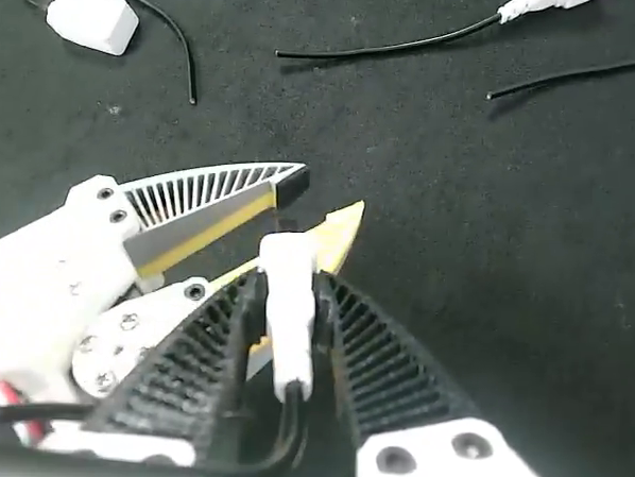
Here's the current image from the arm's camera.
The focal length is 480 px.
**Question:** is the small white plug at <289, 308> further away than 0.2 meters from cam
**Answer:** No

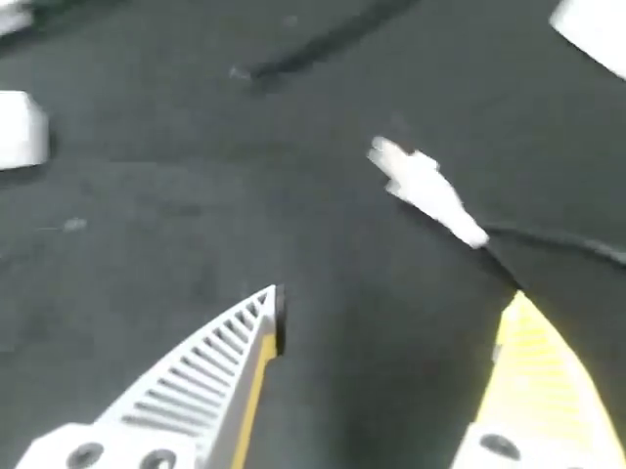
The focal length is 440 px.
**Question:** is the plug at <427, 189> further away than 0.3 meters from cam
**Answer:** No

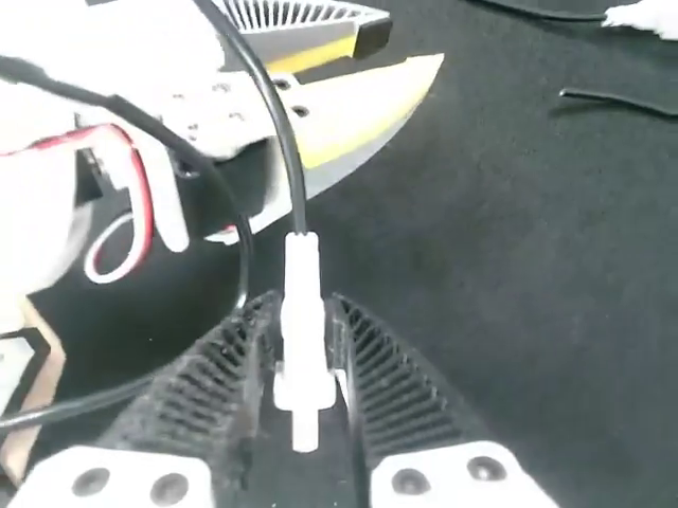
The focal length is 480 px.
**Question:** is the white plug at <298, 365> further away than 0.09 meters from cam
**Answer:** Yes

